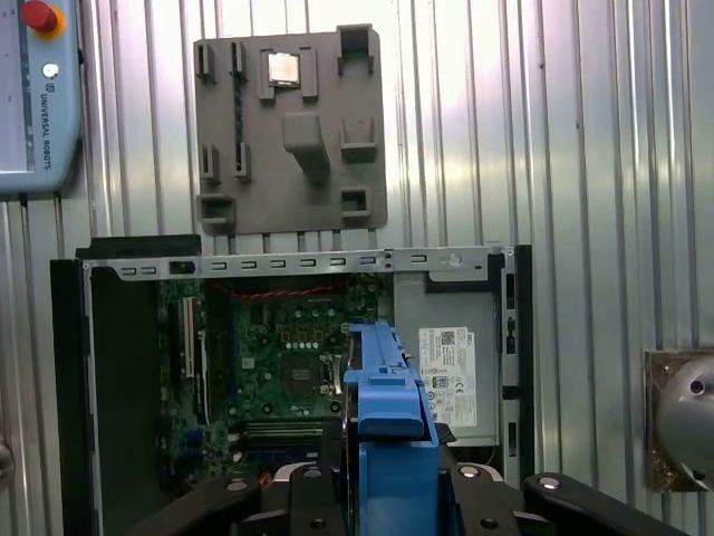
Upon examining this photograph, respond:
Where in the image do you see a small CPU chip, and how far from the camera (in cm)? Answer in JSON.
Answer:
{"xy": [283, 69], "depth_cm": 48.0}

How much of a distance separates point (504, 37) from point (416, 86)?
11.4 centimetres

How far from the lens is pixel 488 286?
0.337m

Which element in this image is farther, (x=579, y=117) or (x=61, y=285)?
(x=579, y=117)

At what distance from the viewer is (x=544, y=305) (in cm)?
50.1

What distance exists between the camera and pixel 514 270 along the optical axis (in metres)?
0.329

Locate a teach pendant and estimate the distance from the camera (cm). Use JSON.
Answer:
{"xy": [39, 89], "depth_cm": 46.7}

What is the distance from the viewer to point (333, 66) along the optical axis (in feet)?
1.598

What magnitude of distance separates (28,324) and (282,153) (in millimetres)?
357

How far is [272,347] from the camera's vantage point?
1.591 feet

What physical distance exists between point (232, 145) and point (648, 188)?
470 mm

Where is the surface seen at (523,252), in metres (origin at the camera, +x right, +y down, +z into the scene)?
(0.125, -0.015, 0.326)

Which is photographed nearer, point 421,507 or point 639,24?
point 421,507

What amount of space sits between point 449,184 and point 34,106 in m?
0.457

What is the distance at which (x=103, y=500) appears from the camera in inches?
13.53

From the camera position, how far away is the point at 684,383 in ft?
1.540

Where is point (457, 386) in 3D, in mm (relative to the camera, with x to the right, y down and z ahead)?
(80, 88, 341)

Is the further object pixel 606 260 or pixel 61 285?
pixel 606 260

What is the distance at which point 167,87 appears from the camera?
500 mm
